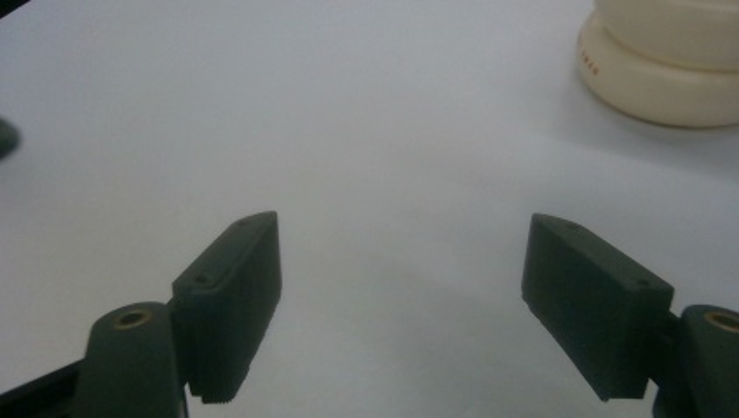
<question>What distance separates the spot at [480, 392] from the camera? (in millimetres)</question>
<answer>Roughly 140 mm</answer>
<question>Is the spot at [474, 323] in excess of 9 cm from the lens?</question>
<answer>Yes</answer>
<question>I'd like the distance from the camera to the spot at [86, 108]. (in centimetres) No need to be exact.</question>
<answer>Roughly 29 cm</answer>
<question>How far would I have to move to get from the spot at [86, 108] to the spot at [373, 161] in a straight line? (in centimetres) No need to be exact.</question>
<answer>Roughly 24 cm</answer>
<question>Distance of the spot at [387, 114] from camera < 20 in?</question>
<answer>Yes</answer>
